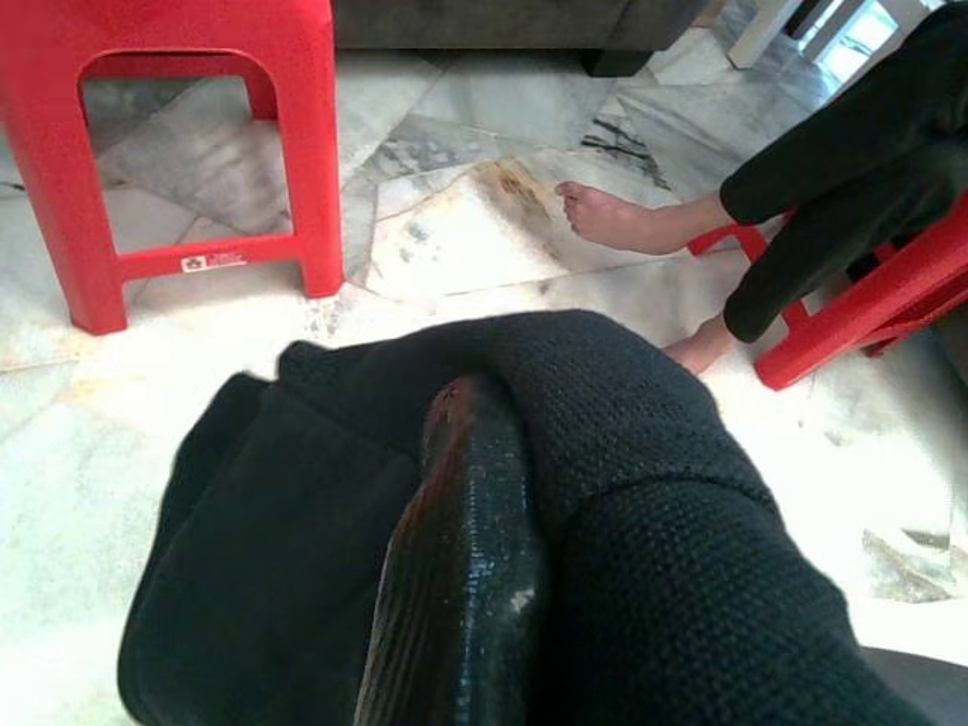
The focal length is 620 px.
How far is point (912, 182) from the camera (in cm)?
67.2
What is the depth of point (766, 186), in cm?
77.0
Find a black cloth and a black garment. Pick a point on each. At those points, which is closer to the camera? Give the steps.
Black cloth: at (690, 616), depth ≈ 5.5 cm
Black garment: at (871, 170), depth ≈ 69.2 cm
Comparison: 5.5 < 69.2
Answer: black cloth
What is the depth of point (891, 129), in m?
0.660
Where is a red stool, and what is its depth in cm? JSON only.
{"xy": [274, 44], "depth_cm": 52.5}
